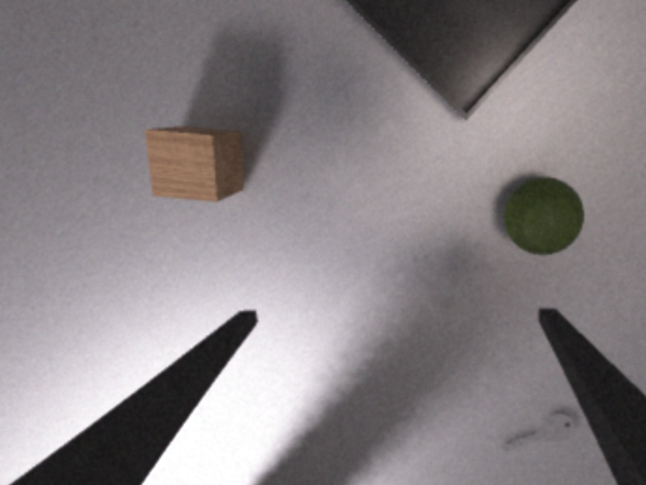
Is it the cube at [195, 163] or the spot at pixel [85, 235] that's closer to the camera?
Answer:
the cube at [195, 163]
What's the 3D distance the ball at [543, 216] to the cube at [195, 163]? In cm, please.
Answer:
~17 centimeters
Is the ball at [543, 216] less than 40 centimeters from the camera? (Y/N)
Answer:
Y
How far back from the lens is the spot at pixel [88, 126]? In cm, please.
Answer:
~28 centimeters
